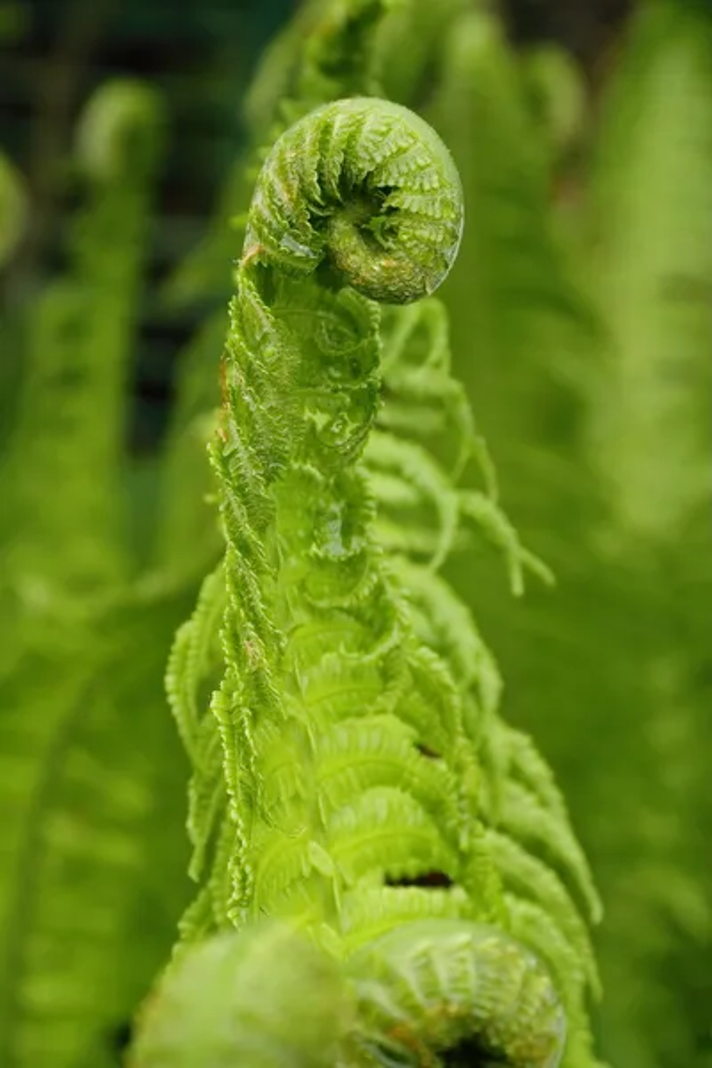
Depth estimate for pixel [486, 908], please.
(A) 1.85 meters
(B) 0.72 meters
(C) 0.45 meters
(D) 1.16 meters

C

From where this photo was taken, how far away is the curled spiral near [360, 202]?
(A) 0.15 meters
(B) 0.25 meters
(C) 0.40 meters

C

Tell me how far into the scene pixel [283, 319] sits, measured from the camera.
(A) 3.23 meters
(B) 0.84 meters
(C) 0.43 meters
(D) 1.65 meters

C

